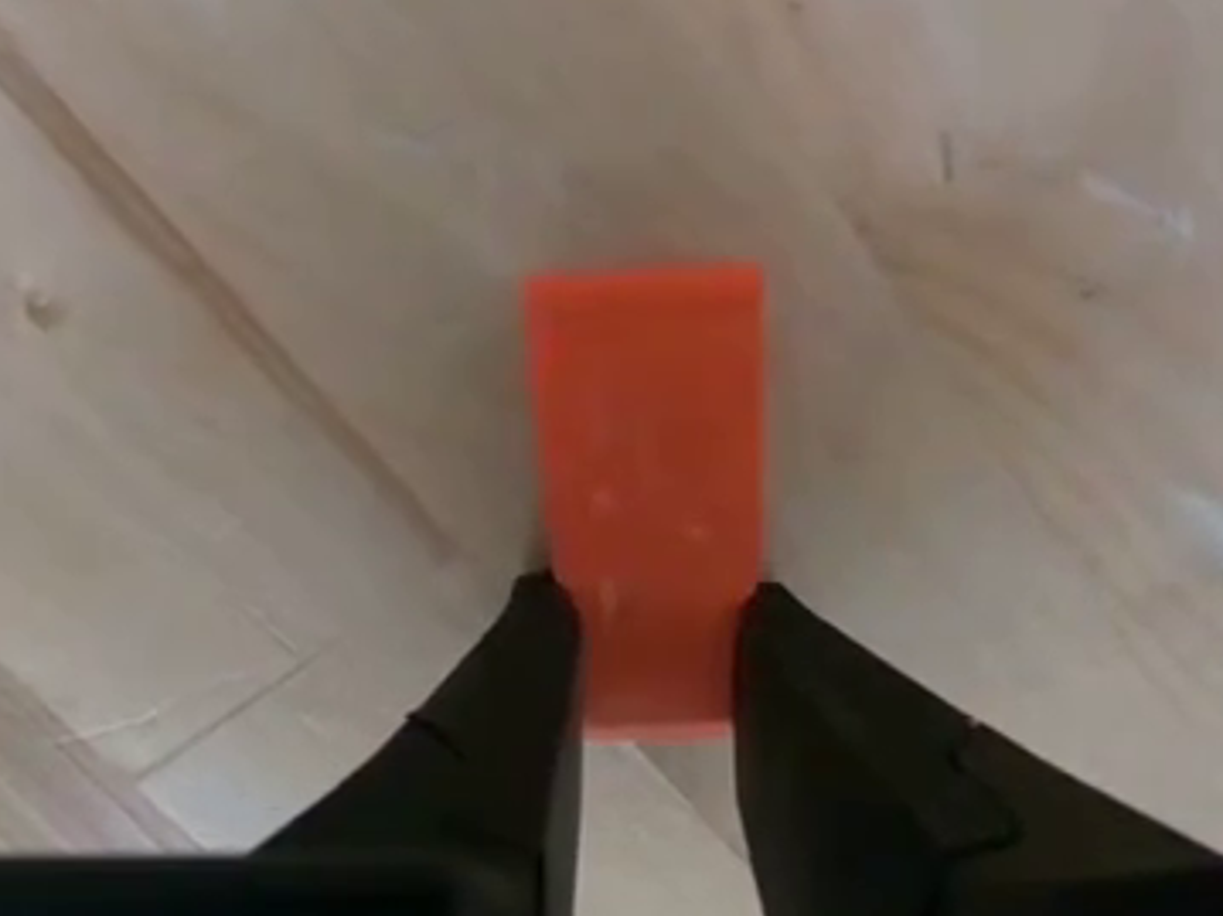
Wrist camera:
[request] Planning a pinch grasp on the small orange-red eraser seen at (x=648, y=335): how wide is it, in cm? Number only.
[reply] 1.8
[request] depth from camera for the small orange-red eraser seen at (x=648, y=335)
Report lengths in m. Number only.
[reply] 0.085
